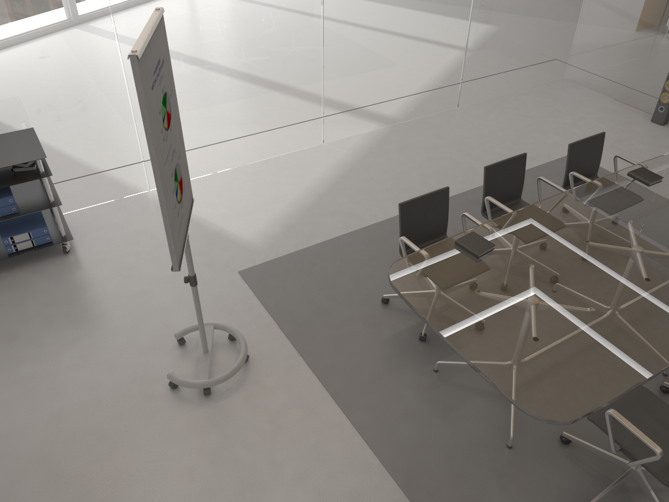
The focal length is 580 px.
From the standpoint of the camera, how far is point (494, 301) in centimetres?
314

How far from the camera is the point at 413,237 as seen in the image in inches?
156

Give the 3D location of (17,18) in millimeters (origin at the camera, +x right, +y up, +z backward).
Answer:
(-2254, 1654, -4126)

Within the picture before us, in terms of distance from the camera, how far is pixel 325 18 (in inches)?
213

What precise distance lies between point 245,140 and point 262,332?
93.8 inches

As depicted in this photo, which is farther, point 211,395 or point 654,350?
point 211,395

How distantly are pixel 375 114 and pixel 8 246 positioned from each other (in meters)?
3.81

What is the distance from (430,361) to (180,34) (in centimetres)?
330

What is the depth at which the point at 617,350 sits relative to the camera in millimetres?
2863

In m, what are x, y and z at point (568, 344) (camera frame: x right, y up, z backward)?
(1.17, -0.47, -2.89)

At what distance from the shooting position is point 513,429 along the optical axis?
323 cm

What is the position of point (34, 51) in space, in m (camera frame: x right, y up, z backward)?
(-2.22, 1.48, -4.29)

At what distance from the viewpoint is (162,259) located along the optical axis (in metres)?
4.57

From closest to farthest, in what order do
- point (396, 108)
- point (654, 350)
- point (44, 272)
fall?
point (654, 350) → point (44, 272) → point (396, 108)

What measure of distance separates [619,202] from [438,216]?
1.23 meters

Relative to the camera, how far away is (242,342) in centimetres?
371

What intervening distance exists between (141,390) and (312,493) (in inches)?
49.5

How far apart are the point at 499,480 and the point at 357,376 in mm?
1017

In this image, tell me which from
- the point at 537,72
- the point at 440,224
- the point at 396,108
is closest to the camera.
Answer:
the point at 440,224

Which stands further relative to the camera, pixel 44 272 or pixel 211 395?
pixel 44 272

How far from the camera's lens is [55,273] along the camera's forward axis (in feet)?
14.5

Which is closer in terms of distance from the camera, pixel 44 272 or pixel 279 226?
pixel 44 272

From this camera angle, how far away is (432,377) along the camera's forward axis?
11.9 feet
